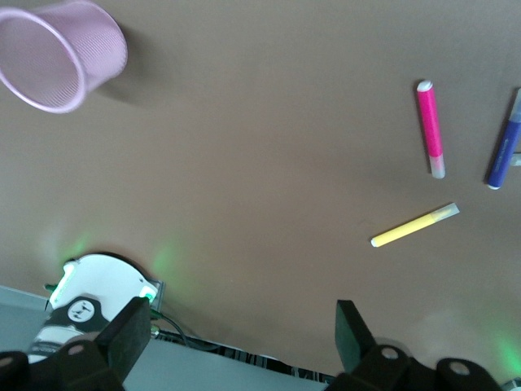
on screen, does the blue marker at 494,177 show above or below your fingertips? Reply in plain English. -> The blue marker at 494,177 appears above the fingertips in the photo.
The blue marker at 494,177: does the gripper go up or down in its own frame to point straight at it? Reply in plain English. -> For pointing at the blue marker at 494,177, the required vertical shift in the tool frame is up.
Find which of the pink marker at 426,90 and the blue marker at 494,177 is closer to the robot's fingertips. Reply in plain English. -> In the comparison of the pink marker at 426,90 and the blue marker at 494,177, the gripper's nearest is the pink marker.
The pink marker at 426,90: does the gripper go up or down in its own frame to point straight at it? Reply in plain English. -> In the gripper frame, pointing straight at the pink marker at 426,90 requires the gripper to move up.
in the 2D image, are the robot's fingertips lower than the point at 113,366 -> No.
